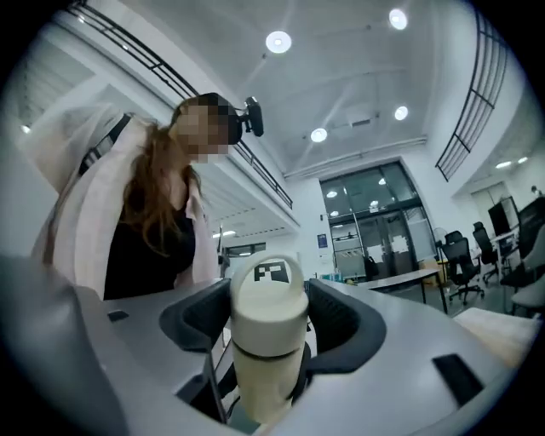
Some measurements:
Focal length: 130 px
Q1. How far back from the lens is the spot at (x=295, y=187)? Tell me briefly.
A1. Approximately 537 cm.

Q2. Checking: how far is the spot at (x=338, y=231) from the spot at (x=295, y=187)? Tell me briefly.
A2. Best guess: 249 cm.

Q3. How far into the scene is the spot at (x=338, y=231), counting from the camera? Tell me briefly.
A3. About 411 cm.

